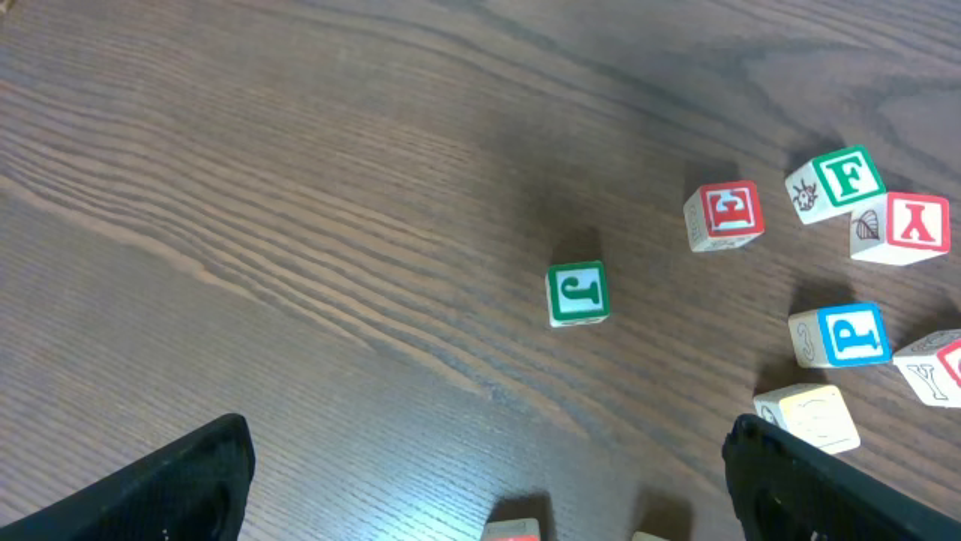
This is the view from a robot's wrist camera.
To grab the cube at column 835, row 181, do I steer left or right? Answer in a sentence. The lateral correction needed for the cube at column 835, row 181 is to the right.
Please find the distance between the block at column 723, row 208 and the gripper's fingertips. Give it in centimetres. Answer in a sentence. The gap from the gripper tips to the block at column 723, row 208 is around 22.2 centimetres.
Let me know the depth of the cube at column 835, row 181. Give it in centimetres. Answer in a sentence. The cube at column 835, row 181 appears at a camera distance of 26.0 centimetres.
